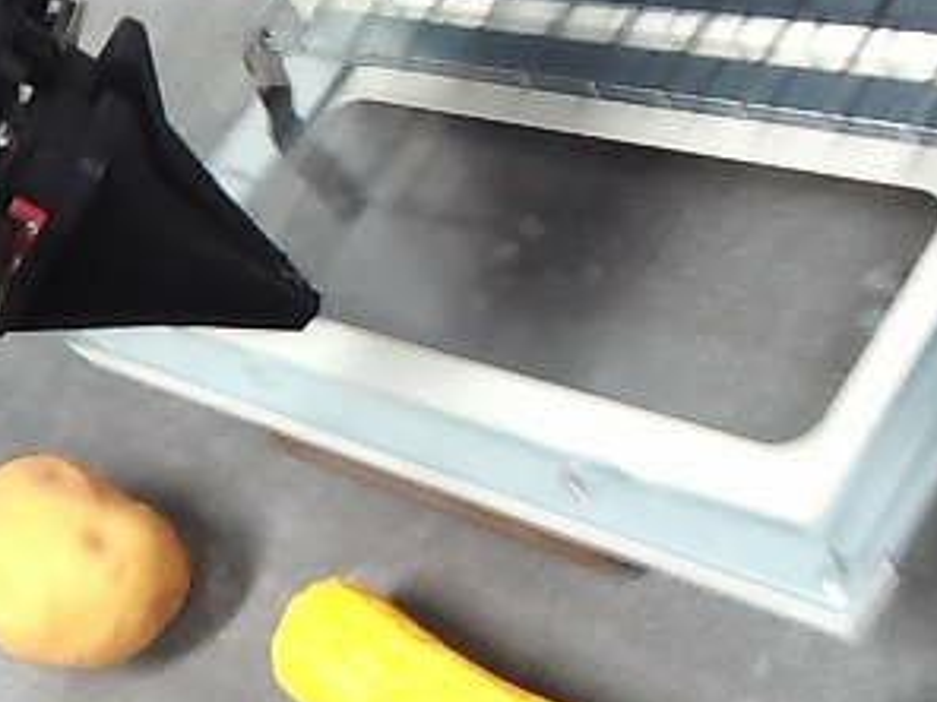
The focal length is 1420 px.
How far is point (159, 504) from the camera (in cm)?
50.1
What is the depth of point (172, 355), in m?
0.472
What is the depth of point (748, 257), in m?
0.449
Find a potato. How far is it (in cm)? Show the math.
Pixel: (64, 564)
Opposite edges: (1, 647), (108, 483)
Size in the image = sqrt((108 - 1)^2 + (647 - 483)^2) = 196 px
Real size ≈ 6.1 cm
Distance from the camera = focal length * real size / size in the image = 1420 * 6.1 / 196 = 44.2 cm
